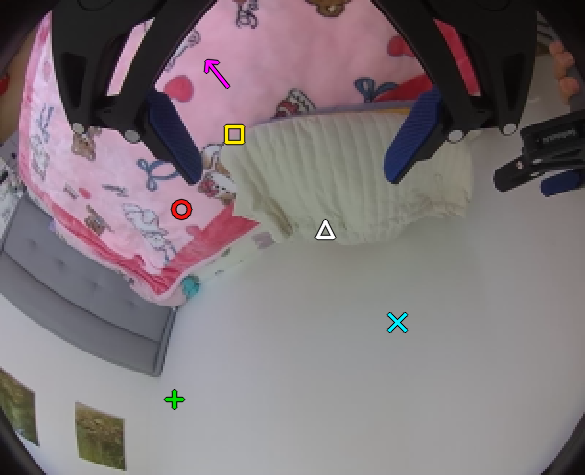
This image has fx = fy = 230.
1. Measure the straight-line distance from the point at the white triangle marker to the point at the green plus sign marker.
Around 128 cm
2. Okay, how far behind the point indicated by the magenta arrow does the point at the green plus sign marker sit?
Around 59 cm
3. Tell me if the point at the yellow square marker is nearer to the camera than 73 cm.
Yes
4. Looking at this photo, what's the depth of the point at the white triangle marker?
Around 44 cm
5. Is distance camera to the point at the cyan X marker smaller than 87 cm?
Yes
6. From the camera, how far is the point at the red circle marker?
Around 72 cm
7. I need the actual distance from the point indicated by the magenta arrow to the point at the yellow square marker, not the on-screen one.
Around 20 cm
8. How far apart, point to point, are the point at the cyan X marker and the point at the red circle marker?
Around 75 cm
